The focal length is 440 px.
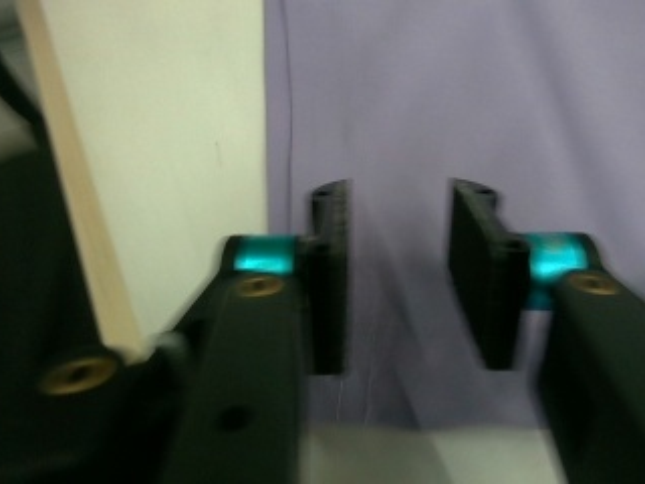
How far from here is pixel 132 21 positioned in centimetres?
17.9

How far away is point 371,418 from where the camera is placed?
14.1 centimetres

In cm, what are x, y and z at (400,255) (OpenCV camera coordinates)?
(2.8, 0.5, 15.2)

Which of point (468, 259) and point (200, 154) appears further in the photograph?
point (200, 154)

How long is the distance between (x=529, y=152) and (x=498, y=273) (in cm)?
9.6

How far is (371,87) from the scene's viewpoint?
168 mm

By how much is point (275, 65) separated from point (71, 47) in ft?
0.259

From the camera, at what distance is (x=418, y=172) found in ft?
0.521

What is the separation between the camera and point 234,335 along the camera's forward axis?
0.218 ft

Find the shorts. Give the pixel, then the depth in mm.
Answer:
(543, 99), 160 mm

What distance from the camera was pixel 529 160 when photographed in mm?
154

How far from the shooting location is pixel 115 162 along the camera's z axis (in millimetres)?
160

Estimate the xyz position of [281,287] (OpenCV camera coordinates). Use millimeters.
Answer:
(-7, 8, 77)

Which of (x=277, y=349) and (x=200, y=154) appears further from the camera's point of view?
(x=200, y=154)

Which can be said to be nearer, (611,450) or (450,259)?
(611,450)

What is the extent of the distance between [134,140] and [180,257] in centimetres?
4.9

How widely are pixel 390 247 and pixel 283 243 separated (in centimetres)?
7.1

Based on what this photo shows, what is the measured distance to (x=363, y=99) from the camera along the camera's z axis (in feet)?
0.548
